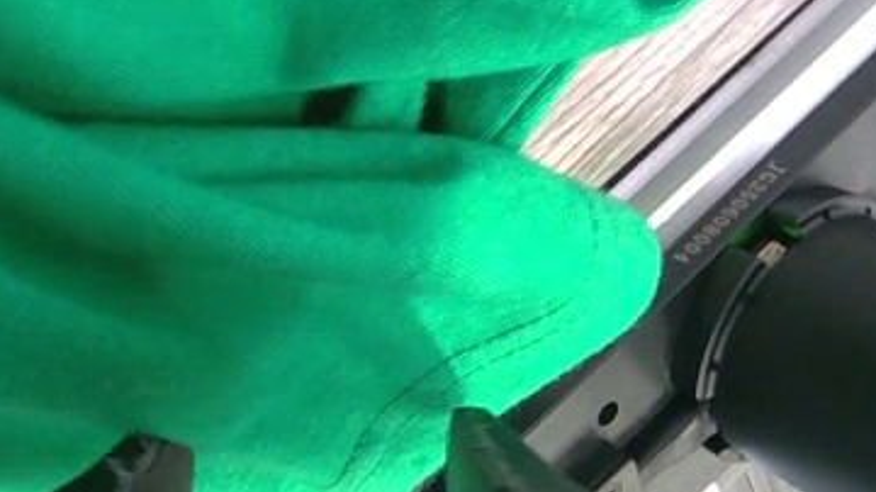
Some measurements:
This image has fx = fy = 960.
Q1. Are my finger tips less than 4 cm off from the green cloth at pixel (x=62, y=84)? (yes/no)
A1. no

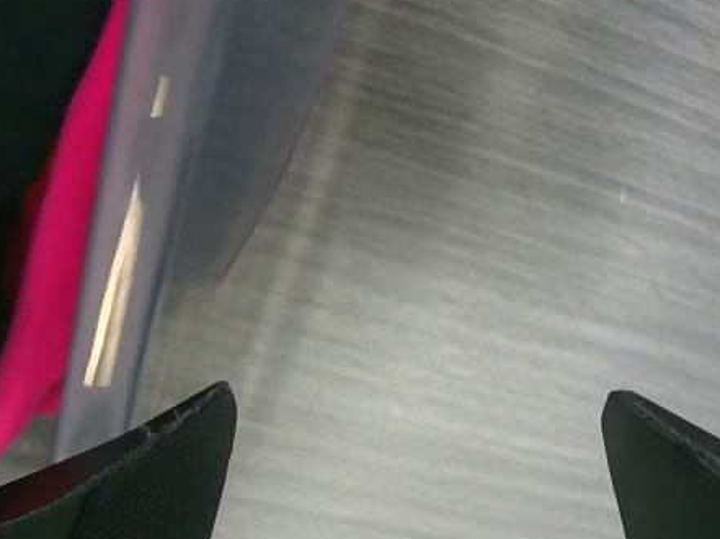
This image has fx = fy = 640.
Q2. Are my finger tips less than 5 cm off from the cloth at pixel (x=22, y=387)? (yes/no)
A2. no

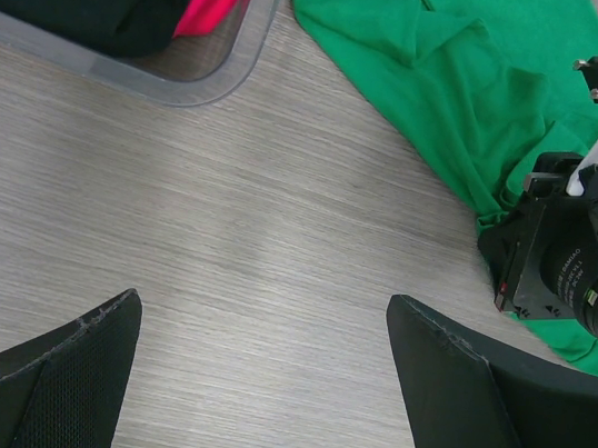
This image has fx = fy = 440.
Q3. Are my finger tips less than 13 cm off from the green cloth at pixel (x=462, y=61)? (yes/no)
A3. no

